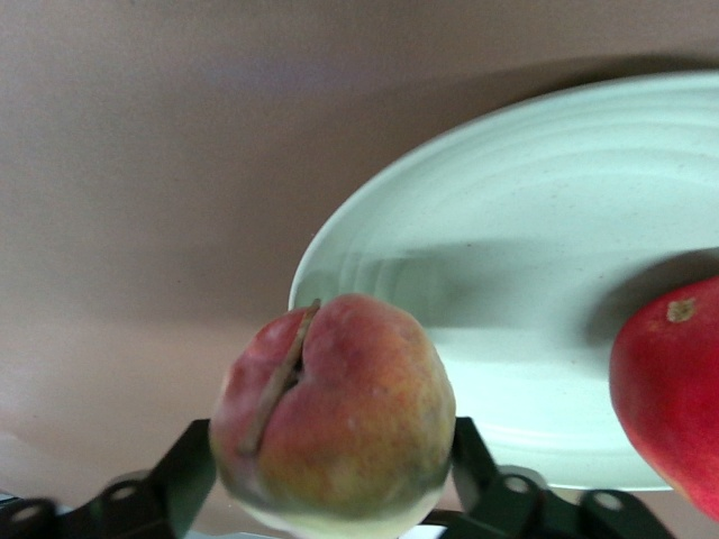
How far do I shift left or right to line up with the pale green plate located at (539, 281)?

7.7 cm to the right, roughly.

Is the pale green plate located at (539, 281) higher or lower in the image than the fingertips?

In the image, the pale green plate located at (539, 281) appears higher than the fingertips.

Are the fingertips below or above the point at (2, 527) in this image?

In the image, the fingertips are above the point at (2, 527).

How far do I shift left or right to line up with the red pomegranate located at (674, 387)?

10.3 cm to the right, roughly.

